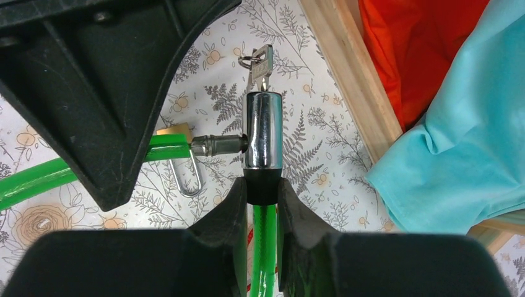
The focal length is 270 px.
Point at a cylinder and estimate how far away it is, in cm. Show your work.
Location: (263, 102)
Edges: (262, 91), (262, 169)
Apparent size = 169 - 91 = 78 px
True size ≈ 3.9 cm
Depth = focal length * true size / apparent size = 270 * 3.9 / 78 = 13.5 cm
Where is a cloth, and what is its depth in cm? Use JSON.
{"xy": [447, 176], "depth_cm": 28.5}
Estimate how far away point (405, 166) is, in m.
0.278
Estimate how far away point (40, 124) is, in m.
0.096
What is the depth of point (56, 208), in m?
0.235
